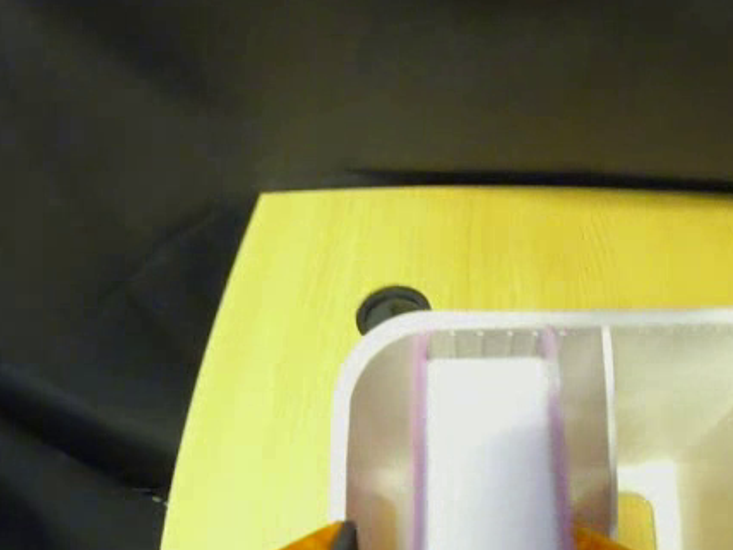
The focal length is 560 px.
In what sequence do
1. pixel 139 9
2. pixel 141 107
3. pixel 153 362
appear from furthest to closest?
pixel 153 362, pixel 141 107, pixel 139 9

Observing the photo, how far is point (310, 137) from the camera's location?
1.213ft

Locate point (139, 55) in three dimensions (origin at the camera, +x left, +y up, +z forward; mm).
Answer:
(147, 155, 299)

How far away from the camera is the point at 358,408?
15.5 centimetres

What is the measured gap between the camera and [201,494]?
33.5 cm

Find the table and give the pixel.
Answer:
(281, 362)

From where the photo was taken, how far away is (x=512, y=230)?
1.342ft

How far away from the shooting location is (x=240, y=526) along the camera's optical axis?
318 millimetres

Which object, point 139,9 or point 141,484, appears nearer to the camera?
point 139,9

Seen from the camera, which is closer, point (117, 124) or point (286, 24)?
point (286, 24)

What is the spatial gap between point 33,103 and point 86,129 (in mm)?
48

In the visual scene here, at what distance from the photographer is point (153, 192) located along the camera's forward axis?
0.41 metres

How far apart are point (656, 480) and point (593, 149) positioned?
0.26 meters

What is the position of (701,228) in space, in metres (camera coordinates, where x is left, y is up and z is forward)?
(-0.267, 0.047, 0.381)

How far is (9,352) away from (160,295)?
0.527 feet

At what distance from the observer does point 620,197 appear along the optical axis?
406 millimetres

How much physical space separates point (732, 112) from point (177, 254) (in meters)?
0.45

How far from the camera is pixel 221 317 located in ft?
1.36
